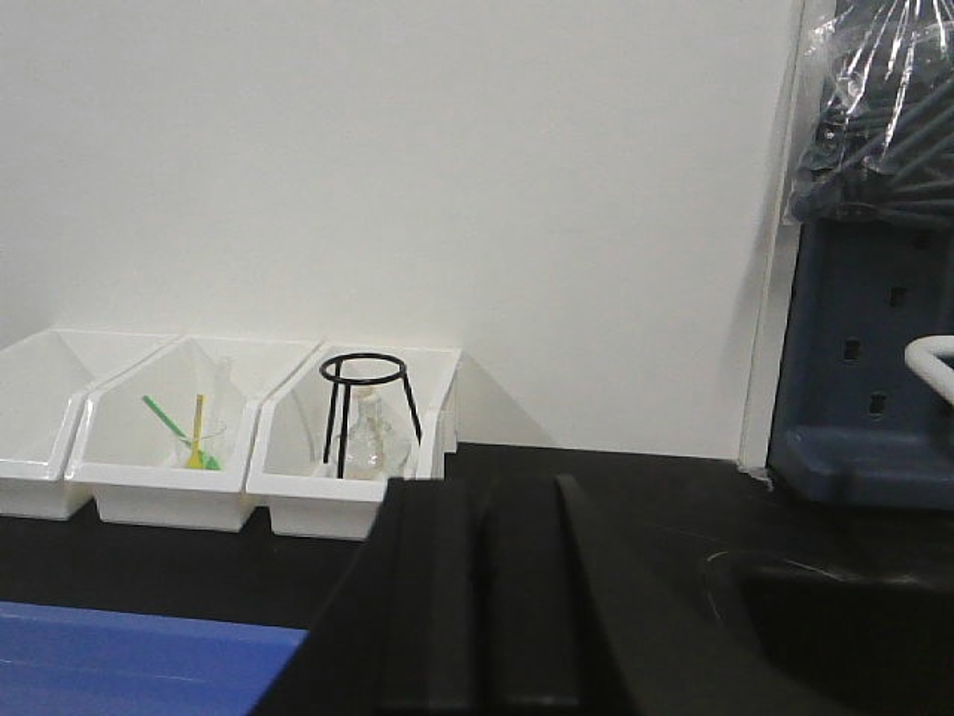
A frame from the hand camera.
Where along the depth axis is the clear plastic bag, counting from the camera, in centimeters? approximately 62.6 centimeters
